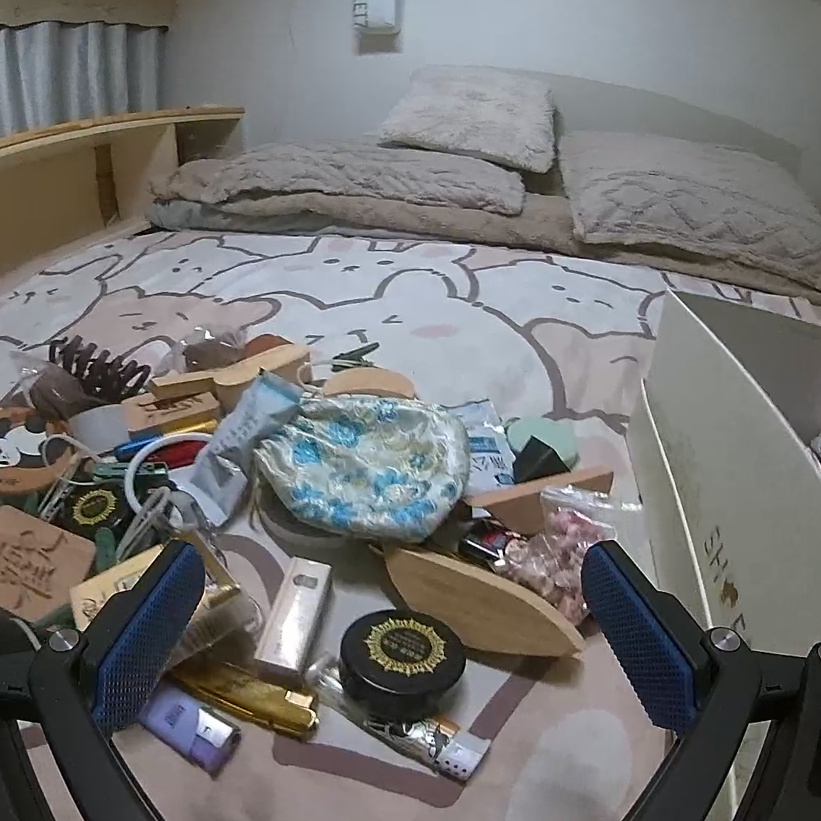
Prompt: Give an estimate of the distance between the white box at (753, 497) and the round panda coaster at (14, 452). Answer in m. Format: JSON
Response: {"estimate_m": 0.41}

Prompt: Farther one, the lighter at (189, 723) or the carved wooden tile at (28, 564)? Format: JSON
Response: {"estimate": "carved wooden tile"}

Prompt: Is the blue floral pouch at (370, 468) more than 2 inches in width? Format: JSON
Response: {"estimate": true}

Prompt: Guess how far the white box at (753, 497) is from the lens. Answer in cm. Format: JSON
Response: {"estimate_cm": 12}

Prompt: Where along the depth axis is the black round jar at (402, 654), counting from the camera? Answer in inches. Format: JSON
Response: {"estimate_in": 6}

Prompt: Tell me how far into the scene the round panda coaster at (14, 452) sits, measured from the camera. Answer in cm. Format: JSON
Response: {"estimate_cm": 22}

